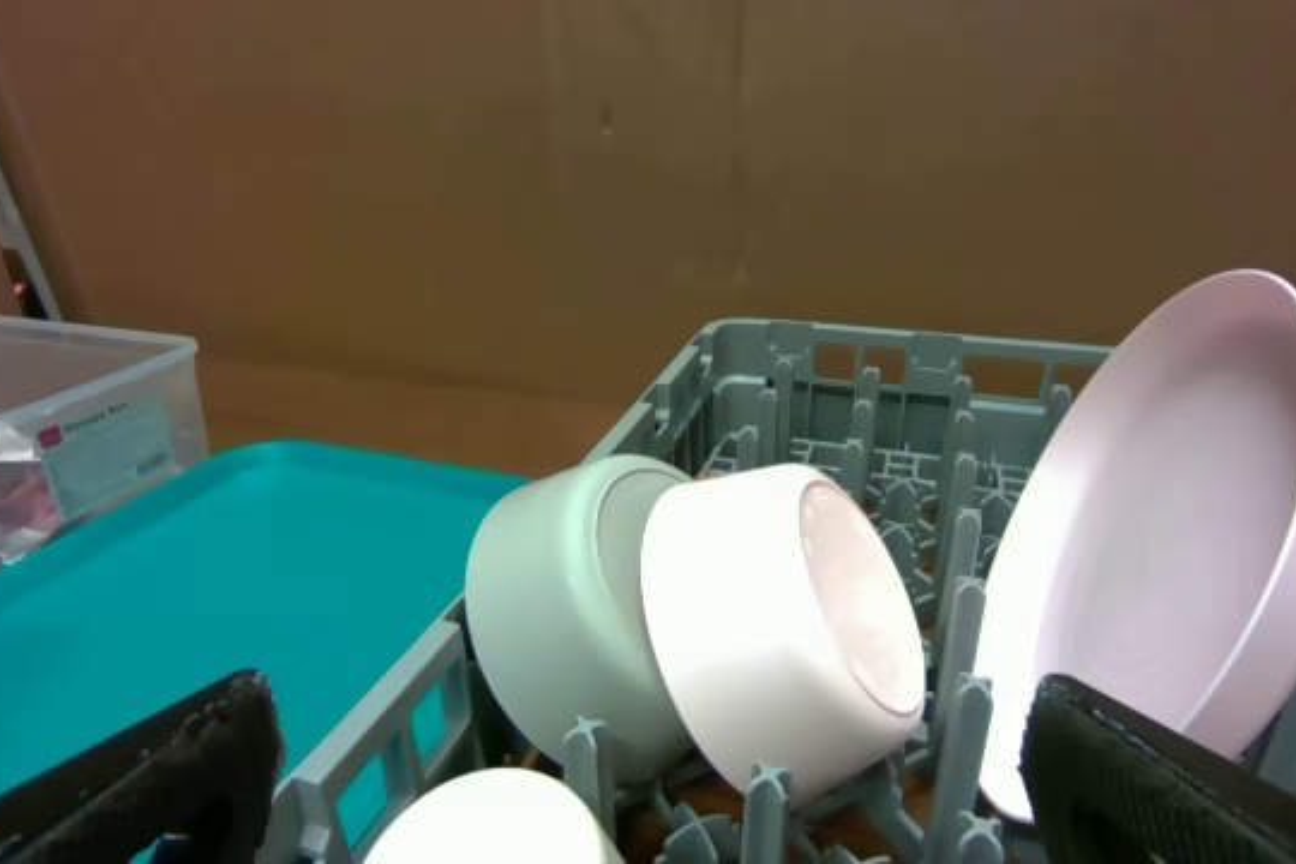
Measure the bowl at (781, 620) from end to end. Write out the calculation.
True size ≈ 10.2 cm
Edges: (715, 479), (847, 775)
Apparent size = √((847 − 715)² + (775 − 479)²) = 324 px
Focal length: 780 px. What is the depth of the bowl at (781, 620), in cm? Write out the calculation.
Distance from the camera = focal length × true size ÷ apparent size = 780 × 10.2 ÷ 324 = 24.6 cm
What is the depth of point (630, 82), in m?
0.567
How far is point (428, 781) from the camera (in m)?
0.227
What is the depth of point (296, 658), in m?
0.379
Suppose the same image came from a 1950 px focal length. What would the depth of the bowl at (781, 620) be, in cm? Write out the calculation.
Distance from the camera = focal length × true size ÷ apparent size = 1950 × 10.2 ÷ 324 = 61.4 cm
